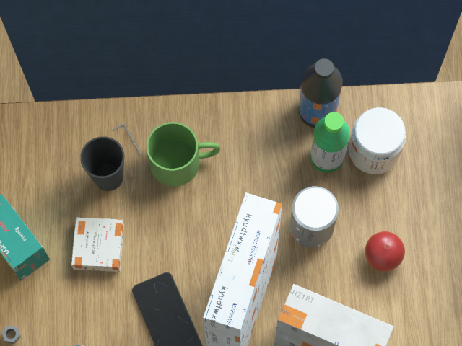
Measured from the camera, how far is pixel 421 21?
2650mm

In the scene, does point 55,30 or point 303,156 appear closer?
point 303,156

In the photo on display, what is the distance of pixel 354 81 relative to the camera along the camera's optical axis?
2941 mm

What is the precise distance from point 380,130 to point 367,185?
0.12m

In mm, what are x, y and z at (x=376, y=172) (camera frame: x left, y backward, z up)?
(-245, -2133, 1)

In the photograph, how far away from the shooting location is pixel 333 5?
2.55 meters

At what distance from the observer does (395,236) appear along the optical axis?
2.06m

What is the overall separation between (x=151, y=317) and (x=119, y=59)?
85.1 cm

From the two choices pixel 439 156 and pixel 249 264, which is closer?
pixel 249 264

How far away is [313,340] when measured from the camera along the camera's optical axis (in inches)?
74.28

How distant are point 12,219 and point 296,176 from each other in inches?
18.89

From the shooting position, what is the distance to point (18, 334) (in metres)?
2.05

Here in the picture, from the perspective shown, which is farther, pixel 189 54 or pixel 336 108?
pixel 189 54

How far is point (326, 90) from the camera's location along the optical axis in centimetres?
203.8

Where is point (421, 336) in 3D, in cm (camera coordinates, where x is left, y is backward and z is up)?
(-30.9, -205.7, -26.6)

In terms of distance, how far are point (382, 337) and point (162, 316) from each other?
0.40 metres

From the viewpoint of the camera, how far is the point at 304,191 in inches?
79.62
